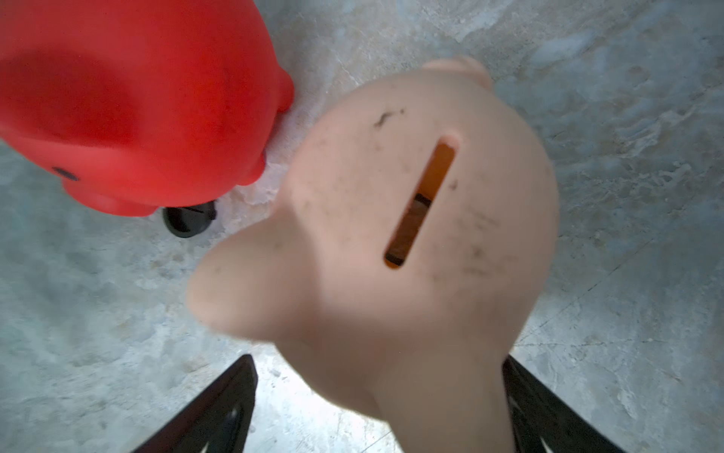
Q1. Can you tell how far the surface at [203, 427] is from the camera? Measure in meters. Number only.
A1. 0.071

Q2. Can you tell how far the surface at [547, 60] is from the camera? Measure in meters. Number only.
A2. 0.152

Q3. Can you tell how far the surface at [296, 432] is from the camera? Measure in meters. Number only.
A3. 0.159

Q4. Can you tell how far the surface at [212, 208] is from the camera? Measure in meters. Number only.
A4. 0.171

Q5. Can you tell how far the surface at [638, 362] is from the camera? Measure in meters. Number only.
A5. 0.140

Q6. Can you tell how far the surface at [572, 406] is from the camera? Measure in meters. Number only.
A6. 0.143

